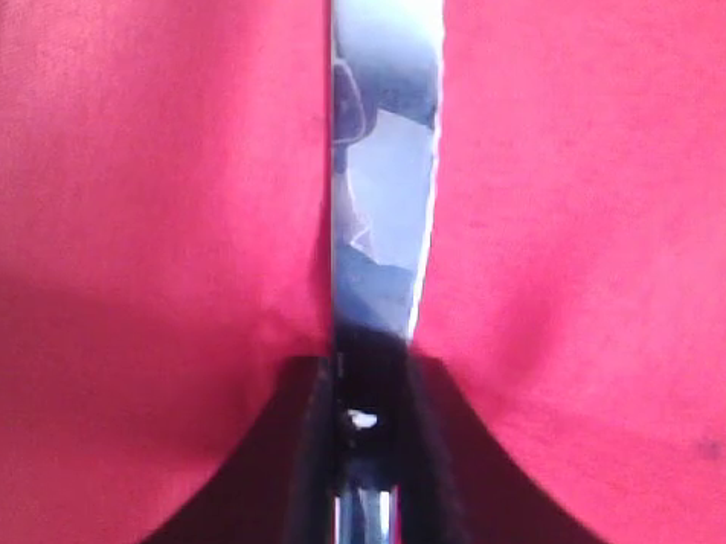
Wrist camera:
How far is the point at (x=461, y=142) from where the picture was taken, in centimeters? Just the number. 10.9
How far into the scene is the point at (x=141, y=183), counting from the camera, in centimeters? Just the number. 11.2
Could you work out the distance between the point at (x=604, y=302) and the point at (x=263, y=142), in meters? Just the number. 0.057
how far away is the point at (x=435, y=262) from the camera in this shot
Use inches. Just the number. 4.4
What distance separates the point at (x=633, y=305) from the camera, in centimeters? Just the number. 11.5
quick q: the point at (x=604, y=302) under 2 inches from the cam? No
